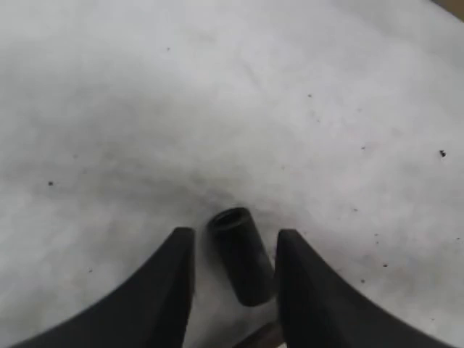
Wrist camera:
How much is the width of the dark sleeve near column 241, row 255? about 1.7 cm
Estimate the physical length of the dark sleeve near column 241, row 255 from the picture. about 3.7 cm
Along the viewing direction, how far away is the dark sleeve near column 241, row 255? about 13.3 cm
